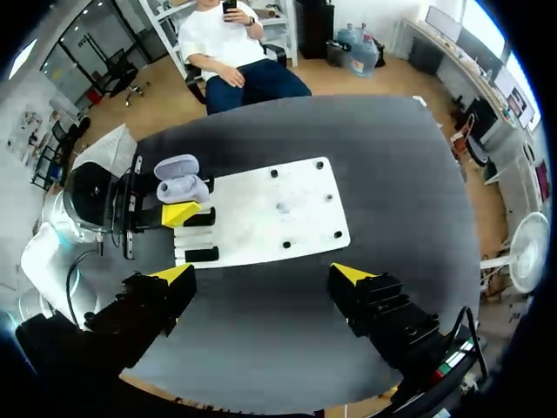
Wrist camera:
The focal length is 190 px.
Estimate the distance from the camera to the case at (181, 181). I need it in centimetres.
roughly 16.0 cm
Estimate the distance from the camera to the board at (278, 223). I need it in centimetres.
roughly 28.9 cm
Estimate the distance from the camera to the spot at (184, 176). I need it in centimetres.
roughly 16.4 cm
